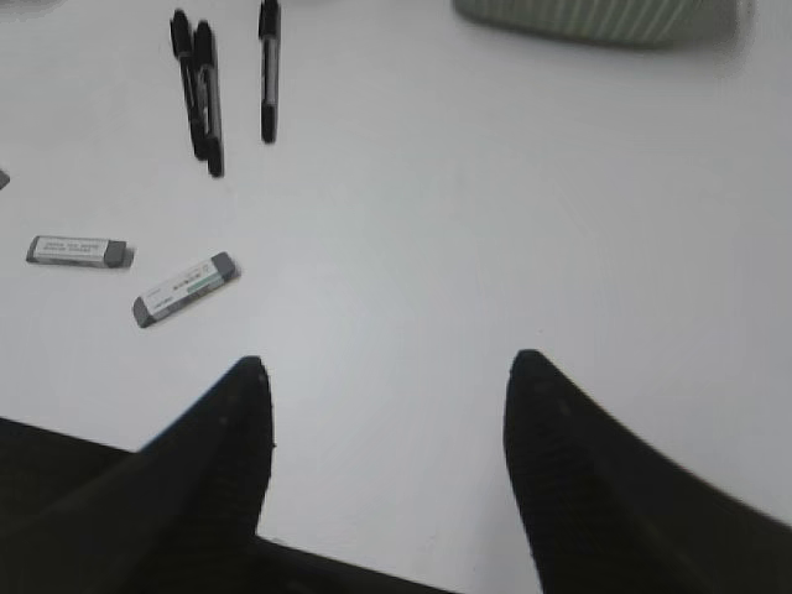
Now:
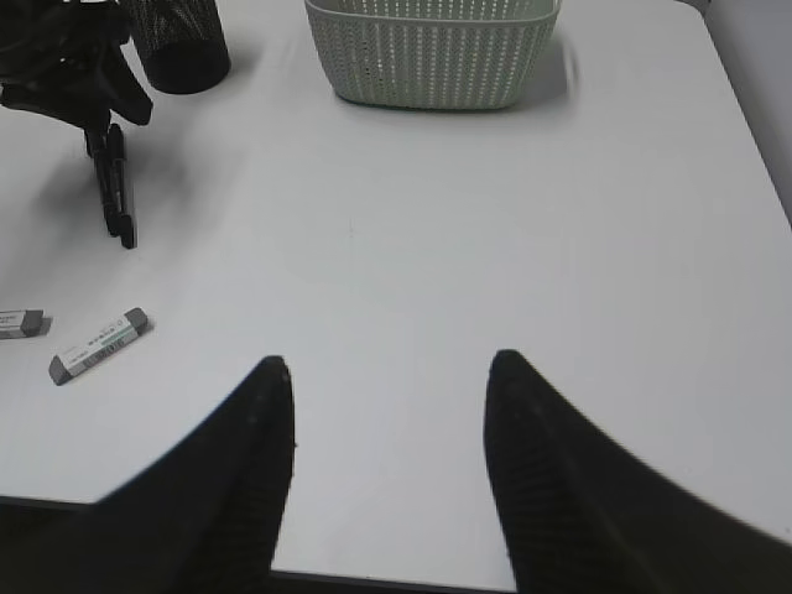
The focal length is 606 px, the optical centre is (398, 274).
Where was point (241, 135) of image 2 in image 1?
[342, 47]
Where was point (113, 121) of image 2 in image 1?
[202, 19]
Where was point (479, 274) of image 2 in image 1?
[597, 260]
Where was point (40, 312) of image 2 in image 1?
[123, 243]
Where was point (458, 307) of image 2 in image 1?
[568, 299]
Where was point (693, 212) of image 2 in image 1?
out of view
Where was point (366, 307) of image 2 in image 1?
[466, 284]
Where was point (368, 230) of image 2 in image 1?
[475, 189]
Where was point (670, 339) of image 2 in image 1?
out of view
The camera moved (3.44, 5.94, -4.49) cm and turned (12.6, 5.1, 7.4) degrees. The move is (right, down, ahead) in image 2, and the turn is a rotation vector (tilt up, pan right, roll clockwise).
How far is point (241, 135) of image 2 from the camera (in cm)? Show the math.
Match in image 1: (342, 47)
Lens distortion: small
Corrected for the turn = (342, 47) rotated by (-12.6, -5.1, -7.4) degrees = (272, 199)
Parallax in y = 199 − 135 = 64 px
Pixels from centre = 199 − 274 = -75 px
Depth = (focal length × move down − pixels from centre × move ahead) ÷ parallax = (606 × 5.94 − (-75) × (-4.49)) ÷ 64 = (3599.64 − 336.75) ÷ 64 = 3262.89 ÷ 64 = 51.0 cm
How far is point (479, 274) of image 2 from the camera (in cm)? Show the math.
Match in image 1: (597, 260)
Lens distortion: small
Corrected for the turn = (597, 260) rotated by (-12.6, -5.1, -7.4) degrees = (546, 371)
Parallax in y = 371 − 274 = 97 px
Pixels from centre = 371 − 274 = 97 px
Depth = (focal length × move down − pixels from centre × move ahead) ÷ parallax = (606 × 5.94 − 97 × (-4.49)) ÷ 97 = (3599.64 − (-435.53)) ÷ 97 = 4035.17 ÷ 97 = 41.6 cm
